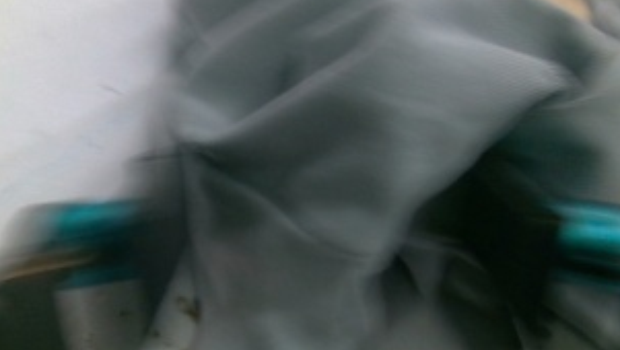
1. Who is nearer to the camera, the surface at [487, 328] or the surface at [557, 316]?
Looks like the surface at [557, 316].
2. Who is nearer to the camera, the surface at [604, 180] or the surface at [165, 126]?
Looks like the surface at [604, 180].
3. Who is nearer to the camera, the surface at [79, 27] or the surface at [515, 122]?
Looks like the surface at [515, 122].
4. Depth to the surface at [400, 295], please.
5.0 inches, roughly.
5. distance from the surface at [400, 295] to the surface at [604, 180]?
My estimate is 2.3 inches.
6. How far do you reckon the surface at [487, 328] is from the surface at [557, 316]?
Looks like 2.4 inches.
